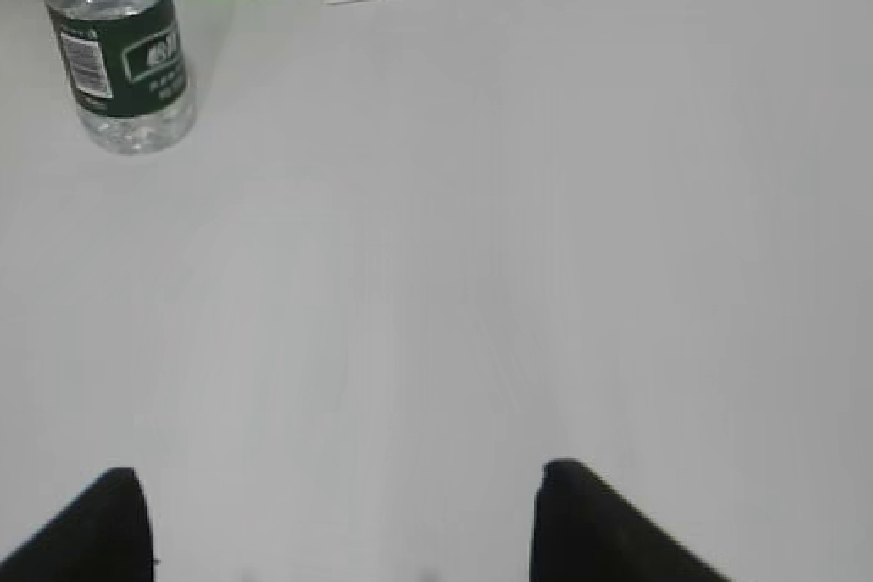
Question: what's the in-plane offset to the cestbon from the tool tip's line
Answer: 0.098 metres left / 0.036 metres up

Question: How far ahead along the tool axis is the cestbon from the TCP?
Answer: ~0.310 metres

